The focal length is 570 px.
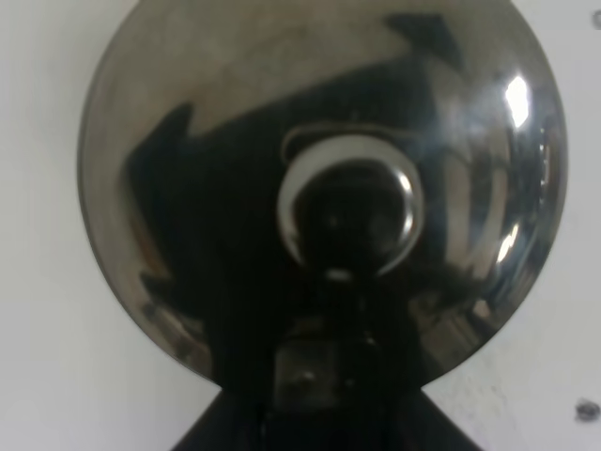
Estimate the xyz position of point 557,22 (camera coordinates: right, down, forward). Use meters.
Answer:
(0.107, -0.083, 0.239)

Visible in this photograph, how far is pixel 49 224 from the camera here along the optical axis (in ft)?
0.842

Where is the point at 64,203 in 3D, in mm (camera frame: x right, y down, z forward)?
(-104, -8, 255)

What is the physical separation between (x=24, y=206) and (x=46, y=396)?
3.36 inches

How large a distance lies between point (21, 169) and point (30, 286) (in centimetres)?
5.2

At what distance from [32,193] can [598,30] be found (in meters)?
0.253

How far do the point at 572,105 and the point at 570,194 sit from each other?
3.7 centimetres

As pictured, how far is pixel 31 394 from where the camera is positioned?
258mm

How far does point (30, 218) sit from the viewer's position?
258 millimetres

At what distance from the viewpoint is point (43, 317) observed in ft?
0.843

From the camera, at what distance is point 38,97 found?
25.7 centimetres

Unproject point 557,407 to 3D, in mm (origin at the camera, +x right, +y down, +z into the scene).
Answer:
(108, 77, 241)

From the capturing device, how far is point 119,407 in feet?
0.835

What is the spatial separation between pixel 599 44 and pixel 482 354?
0.138 m

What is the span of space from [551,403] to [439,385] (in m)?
0.046

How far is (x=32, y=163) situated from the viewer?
0.257 meters

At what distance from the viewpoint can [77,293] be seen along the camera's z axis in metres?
0.255

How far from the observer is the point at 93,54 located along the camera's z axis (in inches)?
9.99
